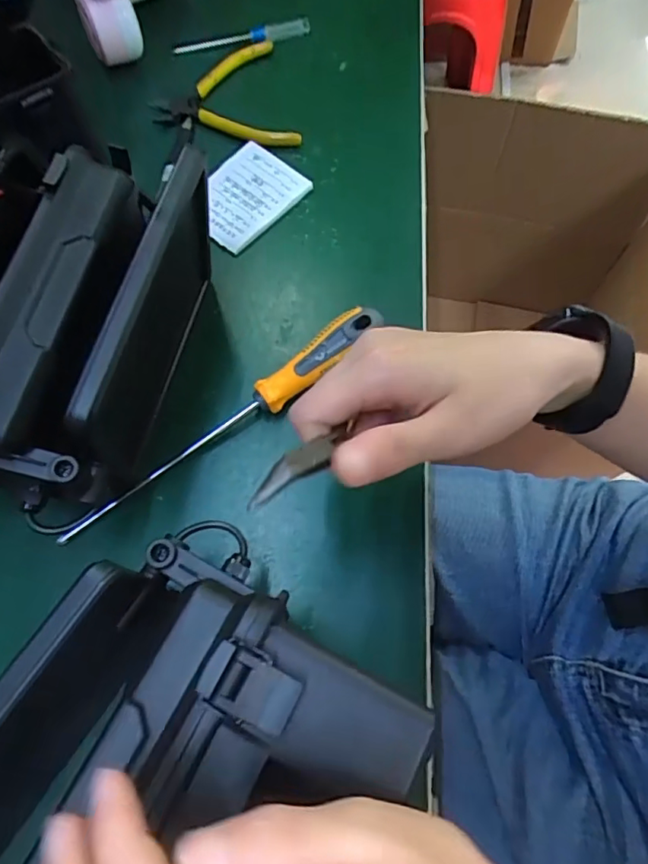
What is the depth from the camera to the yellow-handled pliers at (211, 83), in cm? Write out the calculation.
Edge pixels: (152, 105), (301, 143)
Real span across the view: about 13.1 cm
Span in the image = sqrt((301 - 152)^2 + (143 - 105)^2) = 154 px
Focal length: about 540 px
Distance = focal length * real span / span in the image = 540 * 13.1 / 154 = 45.9 cm
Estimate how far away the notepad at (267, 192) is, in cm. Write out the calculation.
Edge pixels: (210, 238), (291, 167)
Real span across the view: about 8.4 cm
Span in the image = sqrt((291 - 210)^2 + (238 - 167)^2) = 108 px
Distance = focal length * real span / span in the image = 540 * 8.4 / 108 = 42.0 cm
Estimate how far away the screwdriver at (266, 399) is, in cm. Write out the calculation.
Edge pixels: (63, 544), (364, 308)
Real span across the view: about 23.8 cm
Span in the image = sqrt((364 - 63)^2 + (544 - 308)^2) = 382 px
Distance = focal length * real span / span in the image = 540 * 23.8 / 382 = 33.6 cm
